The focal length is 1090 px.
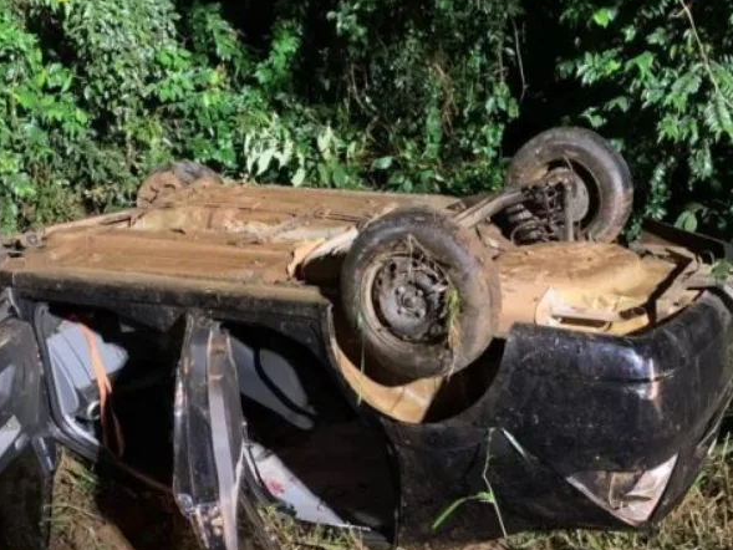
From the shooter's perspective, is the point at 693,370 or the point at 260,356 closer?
the point at 693,370

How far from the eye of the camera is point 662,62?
488 cm

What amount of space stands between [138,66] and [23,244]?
5.84ft

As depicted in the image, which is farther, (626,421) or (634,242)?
(634,242)

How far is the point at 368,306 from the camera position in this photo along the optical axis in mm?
3294

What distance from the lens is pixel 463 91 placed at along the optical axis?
6.16m

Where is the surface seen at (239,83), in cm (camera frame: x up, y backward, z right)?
(116, -664, -77)

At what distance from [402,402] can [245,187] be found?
171cm

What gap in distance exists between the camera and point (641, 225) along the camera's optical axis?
4.79m

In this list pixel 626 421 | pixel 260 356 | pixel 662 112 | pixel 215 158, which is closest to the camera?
pixel 626 421

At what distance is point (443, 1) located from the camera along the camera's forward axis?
19.6 feet

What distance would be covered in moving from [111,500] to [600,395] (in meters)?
2.17

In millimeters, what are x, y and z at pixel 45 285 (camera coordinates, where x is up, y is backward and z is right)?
(-38, -3809, -1121)

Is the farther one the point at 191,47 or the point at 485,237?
the point at 191,47

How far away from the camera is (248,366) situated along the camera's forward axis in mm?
3950

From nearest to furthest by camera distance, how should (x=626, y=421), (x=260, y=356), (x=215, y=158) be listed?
(x=626, y=421) < (x=260, y=356) < (x=215, y=158)

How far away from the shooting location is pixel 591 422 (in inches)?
121

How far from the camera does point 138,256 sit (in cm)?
396

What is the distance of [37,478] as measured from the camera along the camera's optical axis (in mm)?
3933

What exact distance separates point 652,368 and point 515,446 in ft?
1.49

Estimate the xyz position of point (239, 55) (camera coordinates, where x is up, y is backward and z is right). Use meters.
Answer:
(1.32, -6.60, -0.76)

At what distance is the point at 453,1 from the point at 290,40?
42.8 inches

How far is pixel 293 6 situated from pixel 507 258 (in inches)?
129
